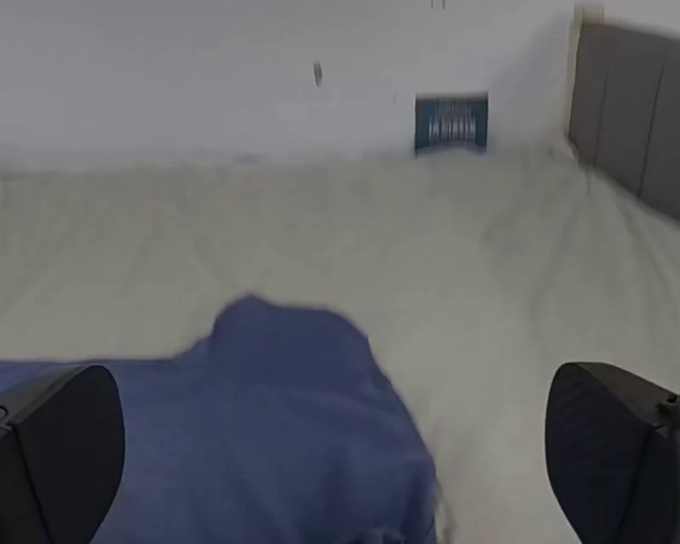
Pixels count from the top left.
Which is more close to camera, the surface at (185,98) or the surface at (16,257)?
The surface at (16,257)

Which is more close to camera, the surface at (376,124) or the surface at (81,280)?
The surface at (81,280)

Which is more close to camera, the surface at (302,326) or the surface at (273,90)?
The surface at (302,326)

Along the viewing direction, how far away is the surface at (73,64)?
Approximately 37.1 inches

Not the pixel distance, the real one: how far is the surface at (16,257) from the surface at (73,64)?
Approximately 21.9 inches

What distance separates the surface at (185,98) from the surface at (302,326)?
Approximately 28.8 inches

